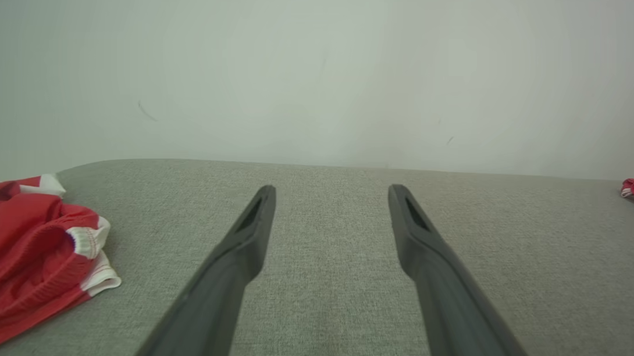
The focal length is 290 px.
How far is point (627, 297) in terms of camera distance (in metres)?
0.206

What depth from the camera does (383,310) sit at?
18.5cm

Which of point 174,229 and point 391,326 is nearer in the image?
point 391,326

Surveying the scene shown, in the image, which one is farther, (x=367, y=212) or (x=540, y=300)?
(x=367, y=212)

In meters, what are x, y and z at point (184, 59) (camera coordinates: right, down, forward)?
(-0.211, -0.190, 0.451)

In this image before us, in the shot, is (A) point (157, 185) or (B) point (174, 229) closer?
(B) point (174, 229)

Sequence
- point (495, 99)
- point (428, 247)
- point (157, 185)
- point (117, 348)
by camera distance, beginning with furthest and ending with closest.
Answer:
point (495, 99)
point (157, 185)
point (117, 348)
point (428, 247)

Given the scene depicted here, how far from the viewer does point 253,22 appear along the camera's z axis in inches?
17.02

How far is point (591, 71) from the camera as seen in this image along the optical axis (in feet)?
1.585

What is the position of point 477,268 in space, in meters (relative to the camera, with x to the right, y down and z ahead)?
(0.127, 0.071, 0.223)

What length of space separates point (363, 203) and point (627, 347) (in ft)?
0.708

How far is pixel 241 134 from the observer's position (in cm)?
50.8

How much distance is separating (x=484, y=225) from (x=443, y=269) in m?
0.250

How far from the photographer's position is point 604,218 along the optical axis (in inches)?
12.41

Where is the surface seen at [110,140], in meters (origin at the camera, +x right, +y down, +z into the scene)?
(-0.362, -0.066, 0.503)

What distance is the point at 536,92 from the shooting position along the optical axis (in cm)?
49.8

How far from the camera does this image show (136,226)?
24.4cm

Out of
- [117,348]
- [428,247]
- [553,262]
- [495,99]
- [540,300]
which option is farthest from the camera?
[495,99]

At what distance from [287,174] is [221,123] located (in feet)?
0.702

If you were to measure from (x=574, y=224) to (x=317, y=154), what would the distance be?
37.8 cm

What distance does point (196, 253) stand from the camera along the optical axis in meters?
0.219

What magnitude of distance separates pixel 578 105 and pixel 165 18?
74.6 centimetres

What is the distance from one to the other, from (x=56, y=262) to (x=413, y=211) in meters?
0.216
